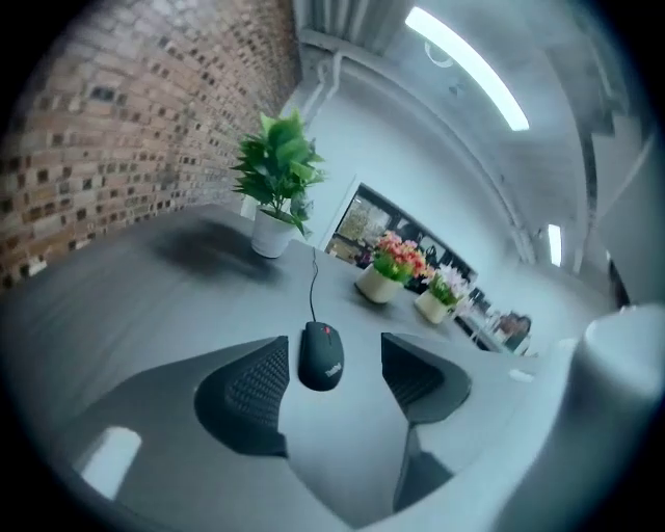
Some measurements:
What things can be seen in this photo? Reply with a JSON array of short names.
["computer mouse", "potted green plant", "potted red flowers", "potted pale pink flowers", "table", "brick wall", "ceiling lights", "gripper fingers"]
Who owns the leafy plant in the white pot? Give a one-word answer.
Unknown
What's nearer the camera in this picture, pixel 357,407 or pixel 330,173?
pixel 357,407
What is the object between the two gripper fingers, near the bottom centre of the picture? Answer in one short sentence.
It is a black wired computer mouse.
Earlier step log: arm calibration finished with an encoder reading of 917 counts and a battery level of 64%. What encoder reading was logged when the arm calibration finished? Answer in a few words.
917 counts
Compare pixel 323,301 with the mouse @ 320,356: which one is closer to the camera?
the mouse @ 320,356
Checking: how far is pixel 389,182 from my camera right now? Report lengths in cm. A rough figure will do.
209 cm
